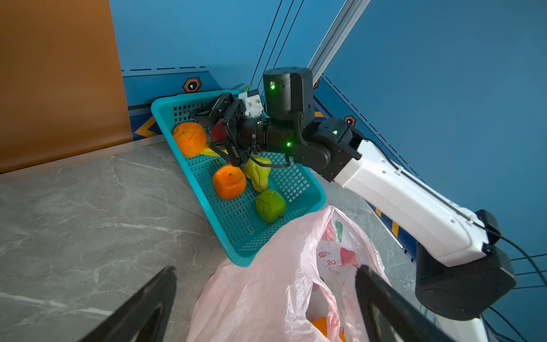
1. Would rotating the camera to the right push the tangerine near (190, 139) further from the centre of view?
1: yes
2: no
1: yes
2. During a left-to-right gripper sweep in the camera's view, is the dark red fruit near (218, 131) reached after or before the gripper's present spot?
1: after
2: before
2: before
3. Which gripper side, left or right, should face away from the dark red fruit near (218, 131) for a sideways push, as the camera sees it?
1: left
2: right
2: right
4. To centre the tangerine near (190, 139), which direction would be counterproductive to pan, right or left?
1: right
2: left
1: right
